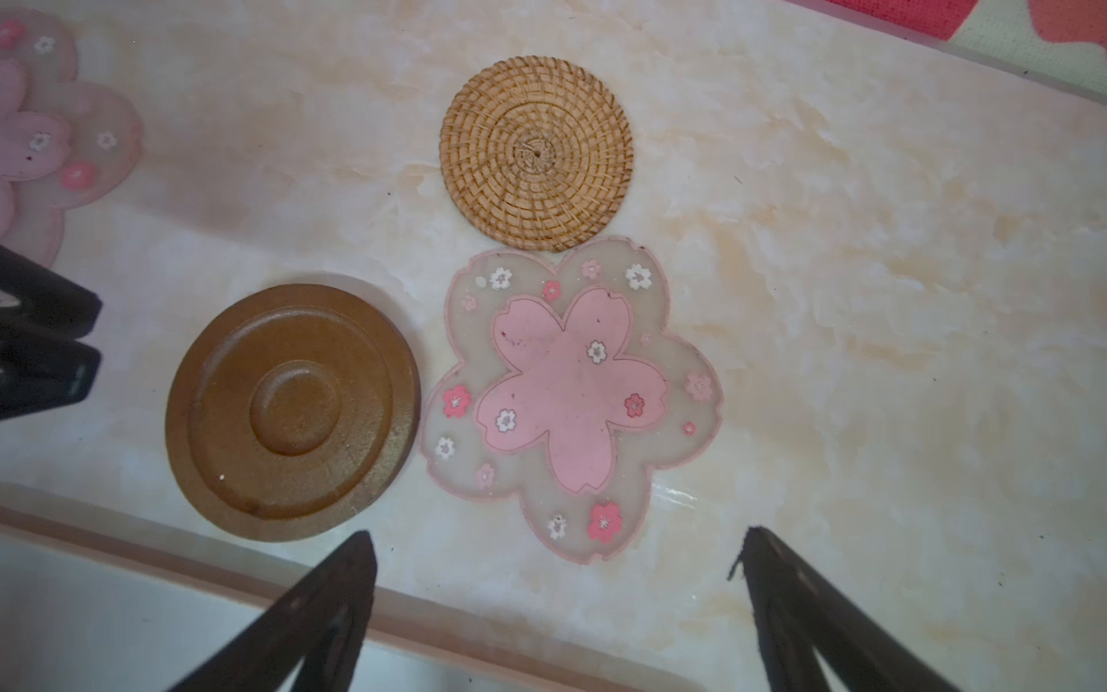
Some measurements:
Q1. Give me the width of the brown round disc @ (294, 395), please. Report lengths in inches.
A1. Approximately 4.3 inches.

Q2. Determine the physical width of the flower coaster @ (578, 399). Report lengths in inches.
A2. Approximately 5.8 inches.

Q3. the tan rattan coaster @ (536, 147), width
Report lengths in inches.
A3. Approximately 4.2 inches.

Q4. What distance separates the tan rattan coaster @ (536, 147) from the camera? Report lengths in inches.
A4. Approximately 8.6 inches.

